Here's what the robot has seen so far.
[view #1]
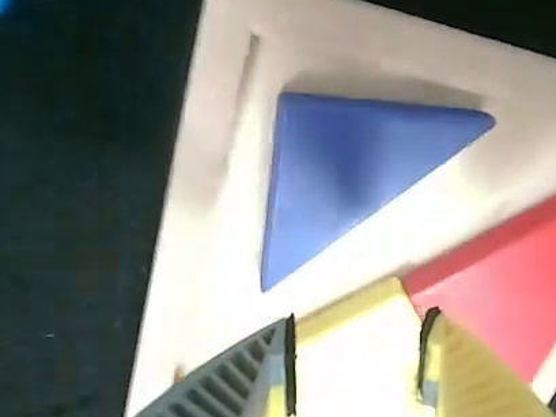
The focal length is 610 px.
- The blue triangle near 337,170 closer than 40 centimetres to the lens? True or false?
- True.
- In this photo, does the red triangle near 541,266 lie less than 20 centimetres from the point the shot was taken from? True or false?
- True.
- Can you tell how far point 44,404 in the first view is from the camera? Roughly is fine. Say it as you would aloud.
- Eighteen centimetres.
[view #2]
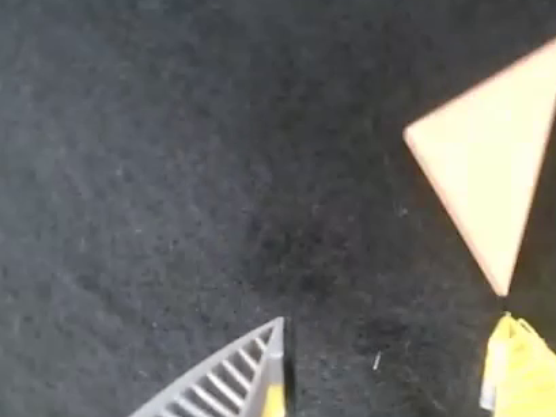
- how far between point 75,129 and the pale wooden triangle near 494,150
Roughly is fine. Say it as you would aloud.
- Ten centimetres.
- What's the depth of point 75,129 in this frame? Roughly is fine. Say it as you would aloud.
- Sixteen centimetres.
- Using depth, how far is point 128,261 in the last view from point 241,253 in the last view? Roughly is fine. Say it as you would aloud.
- Three centimetres.
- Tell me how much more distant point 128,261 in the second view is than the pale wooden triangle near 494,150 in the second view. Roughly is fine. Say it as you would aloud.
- Three centimetres.
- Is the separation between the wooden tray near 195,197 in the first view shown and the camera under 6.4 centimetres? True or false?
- False.
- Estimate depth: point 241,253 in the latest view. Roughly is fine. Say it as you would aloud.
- Fifteen centimetres.
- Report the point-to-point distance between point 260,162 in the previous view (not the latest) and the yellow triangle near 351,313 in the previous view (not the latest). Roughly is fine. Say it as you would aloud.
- Five centimetres.
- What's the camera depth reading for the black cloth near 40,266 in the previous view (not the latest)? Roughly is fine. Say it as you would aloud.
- Sixteen centimetres.
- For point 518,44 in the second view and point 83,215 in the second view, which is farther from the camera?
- Point 83,215 in the second view.
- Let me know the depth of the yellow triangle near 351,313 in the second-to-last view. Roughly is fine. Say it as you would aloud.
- Seventeen centimetres.
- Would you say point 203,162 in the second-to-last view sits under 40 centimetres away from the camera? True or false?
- True.
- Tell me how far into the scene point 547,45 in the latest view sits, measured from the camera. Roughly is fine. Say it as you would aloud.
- Twelve centimetres.
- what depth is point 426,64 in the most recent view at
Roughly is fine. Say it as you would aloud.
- Thirteen centimetres.
